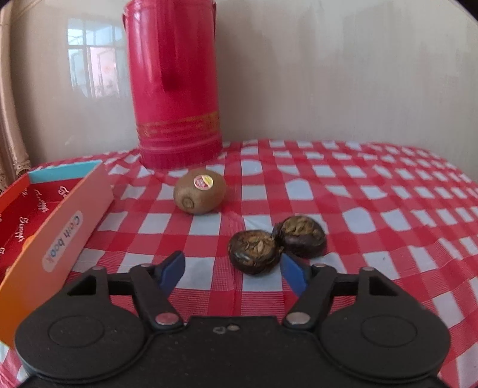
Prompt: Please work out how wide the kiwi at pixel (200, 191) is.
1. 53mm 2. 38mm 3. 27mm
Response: 1.

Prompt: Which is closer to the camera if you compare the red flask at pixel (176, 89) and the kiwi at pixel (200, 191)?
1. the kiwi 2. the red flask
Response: 1.

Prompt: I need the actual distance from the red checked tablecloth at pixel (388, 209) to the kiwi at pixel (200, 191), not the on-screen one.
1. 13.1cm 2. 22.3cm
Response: 2.

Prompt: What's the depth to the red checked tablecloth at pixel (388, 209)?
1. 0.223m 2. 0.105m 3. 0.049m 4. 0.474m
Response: 1.

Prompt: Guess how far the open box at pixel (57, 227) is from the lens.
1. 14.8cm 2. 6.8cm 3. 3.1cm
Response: 1.

